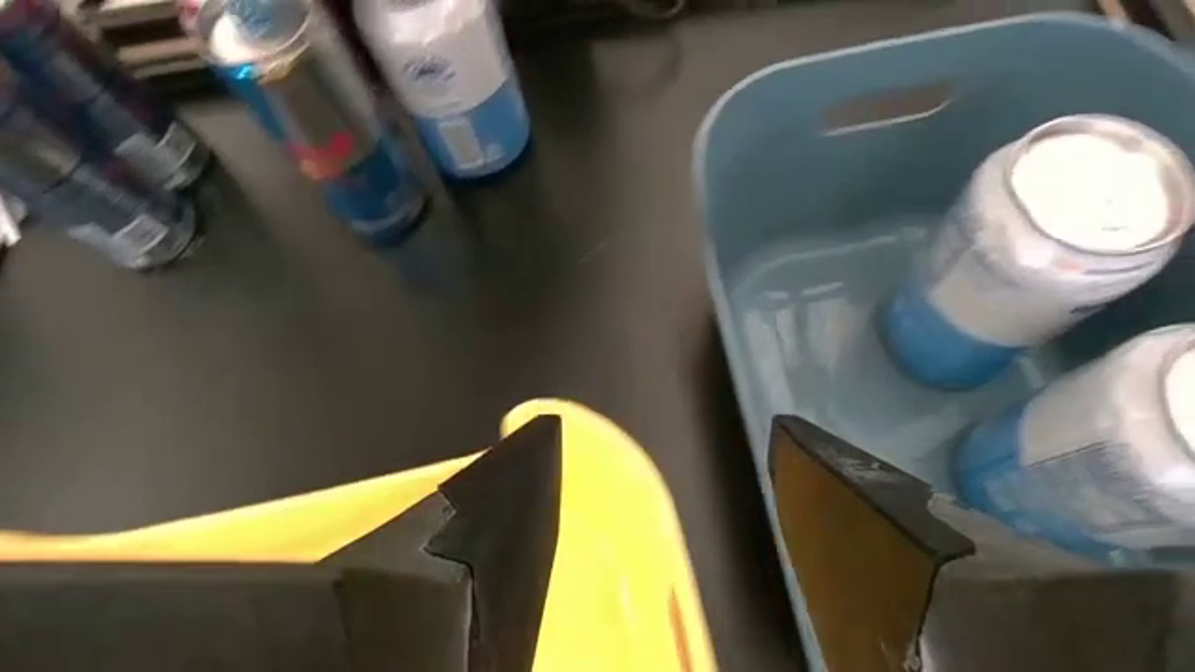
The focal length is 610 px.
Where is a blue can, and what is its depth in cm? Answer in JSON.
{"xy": [281, 56], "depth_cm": 24.4}
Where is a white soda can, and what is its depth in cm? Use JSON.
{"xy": [1076, 465], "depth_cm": 20.0}
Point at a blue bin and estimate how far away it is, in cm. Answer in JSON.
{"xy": [848, 139], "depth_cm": 27.3}
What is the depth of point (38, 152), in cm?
28.9
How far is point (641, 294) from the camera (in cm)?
33.9
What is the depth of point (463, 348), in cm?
33.5
